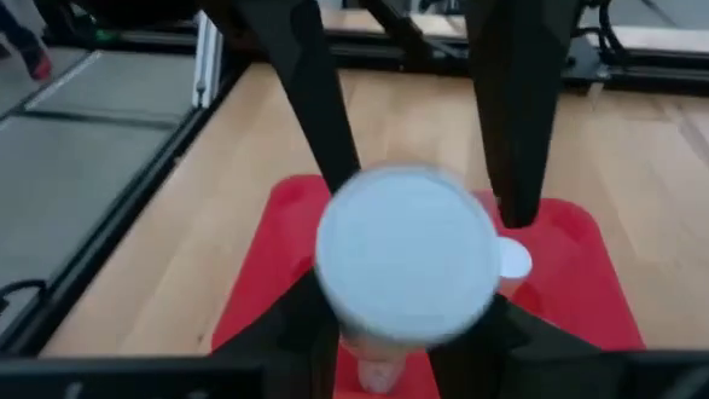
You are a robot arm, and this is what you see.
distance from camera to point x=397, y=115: 42.1 cm
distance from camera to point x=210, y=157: 36.3 cm
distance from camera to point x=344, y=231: 5.7 cm
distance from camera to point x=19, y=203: 137.1 cm
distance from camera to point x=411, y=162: 36.2 cm
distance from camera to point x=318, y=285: 7.9 cm
